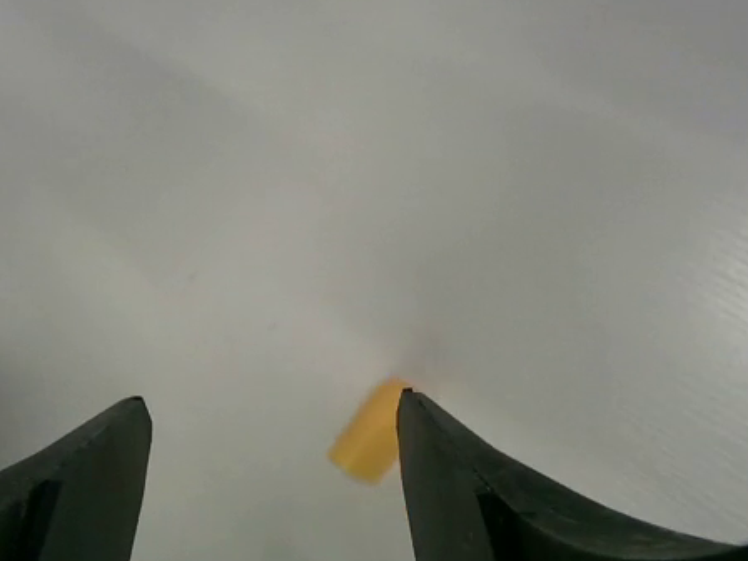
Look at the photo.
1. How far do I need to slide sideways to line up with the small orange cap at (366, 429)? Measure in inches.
1.3 in to the right
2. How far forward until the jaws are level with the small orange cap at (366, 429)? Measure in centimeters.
5.1 cm
